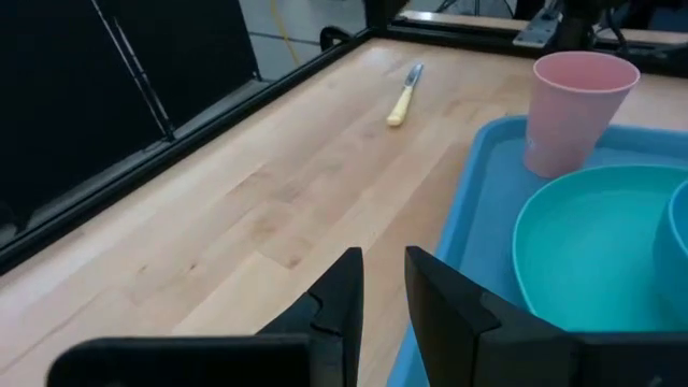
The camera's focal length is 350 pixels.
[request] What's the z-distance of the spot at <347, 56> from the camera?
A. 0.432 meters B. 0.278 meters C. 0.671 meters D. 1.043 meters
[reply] C. 0.671 meters
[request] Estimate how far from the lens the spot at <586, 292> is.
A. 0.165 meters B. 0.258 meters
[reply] B. 0.258 meters
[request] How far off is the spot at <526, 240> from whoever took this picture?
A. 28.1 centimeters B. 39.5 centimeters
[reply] A. 28.1 centimeters
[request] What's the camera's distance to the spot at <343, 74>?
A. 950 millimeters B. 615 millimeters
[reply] B. 615 millimeters
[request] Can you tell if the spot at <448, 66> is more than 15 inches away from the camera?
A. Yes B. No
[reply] A. Yes
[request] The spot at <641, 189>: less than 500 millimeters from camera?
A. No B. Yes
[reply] B. Yes
